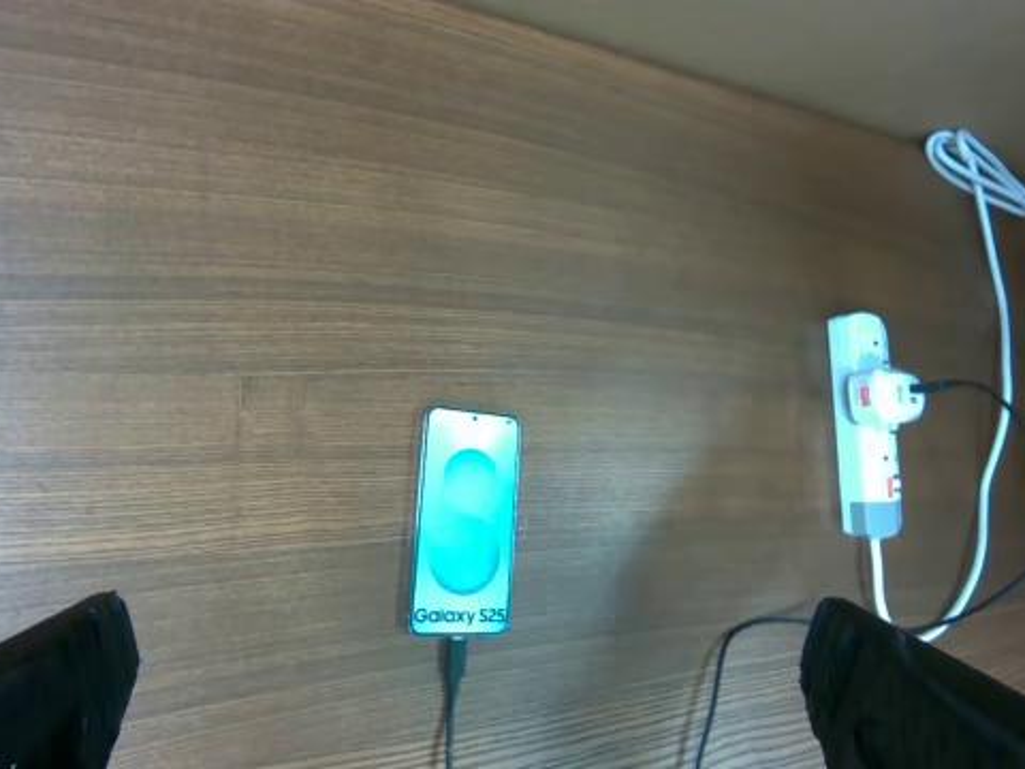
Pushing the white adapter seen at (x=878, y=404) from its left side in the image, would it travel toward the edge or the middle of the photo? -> the edge
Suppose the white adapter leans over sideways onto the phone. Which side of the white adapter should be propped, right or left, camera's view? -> left
